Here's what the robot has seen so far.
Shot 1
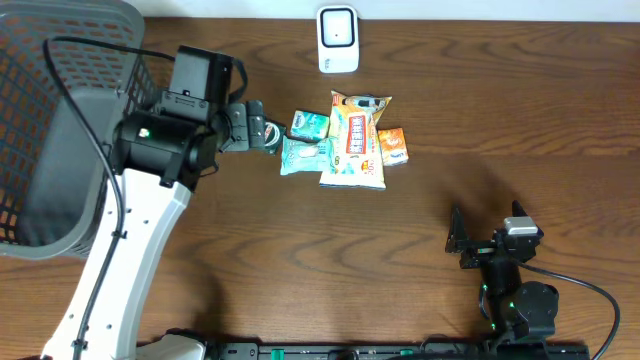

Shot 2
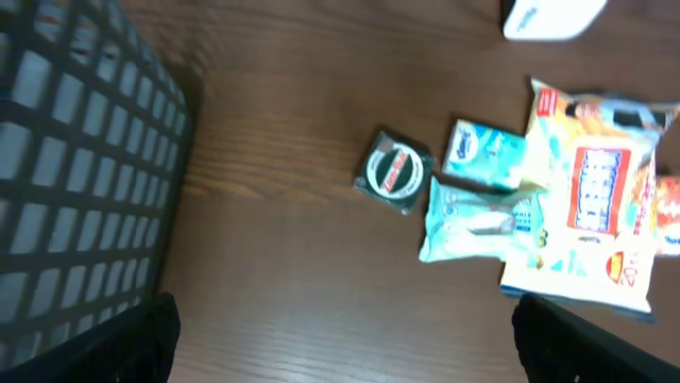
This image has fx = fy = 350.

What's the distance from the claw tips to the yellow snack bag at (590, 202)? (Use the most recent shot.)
33.1 centimetres

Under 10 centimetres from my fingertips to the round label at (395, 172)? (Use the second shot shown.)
no

